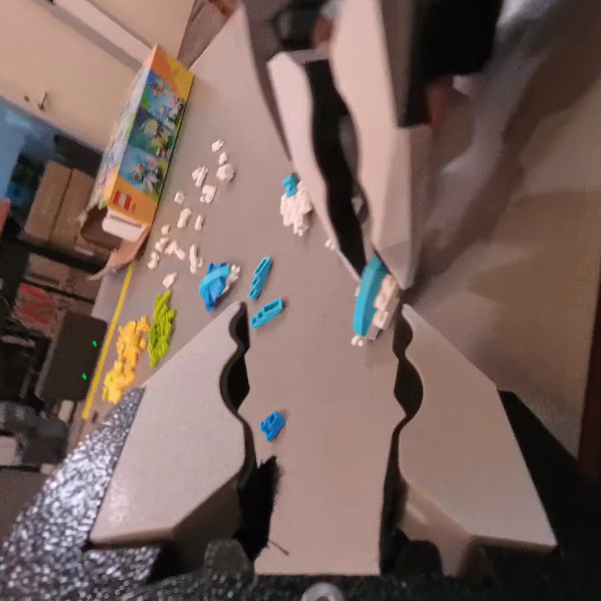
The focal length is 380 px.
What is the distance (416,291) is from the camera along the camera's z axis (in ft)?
0.58

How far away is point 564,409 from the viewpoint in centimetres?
11.5

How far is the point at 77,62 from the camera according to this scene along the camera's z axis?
389.7 cm

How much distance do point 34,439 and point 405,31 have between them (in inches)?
25.77

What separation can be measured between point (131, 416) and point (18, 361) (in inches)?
102.35

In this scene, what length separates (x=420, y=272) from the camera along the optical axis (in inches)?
7.05

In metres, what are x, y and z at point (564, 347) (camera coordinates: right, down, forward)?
(0.090, 0.017, 0.122)

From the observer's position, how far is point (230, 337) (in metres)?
0.11

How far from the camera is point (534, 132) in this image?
16.0cm

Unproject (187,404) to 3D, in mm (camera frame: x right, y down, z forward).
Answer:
(-26, 25, 86)

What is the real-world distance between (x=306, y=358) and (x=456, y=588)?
175 millimetres

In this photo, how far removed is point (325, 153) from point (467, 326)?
0.319 feet

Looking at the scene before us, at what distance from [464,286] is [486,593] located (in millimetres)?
130

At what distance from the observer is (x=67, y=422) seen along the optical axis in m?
0.60

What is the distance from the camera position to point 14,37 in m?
3.62

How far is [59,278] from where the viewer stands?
3.73 m

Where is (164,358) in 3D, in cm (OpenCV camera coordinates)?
(-13.6, 6.3, 38.5)
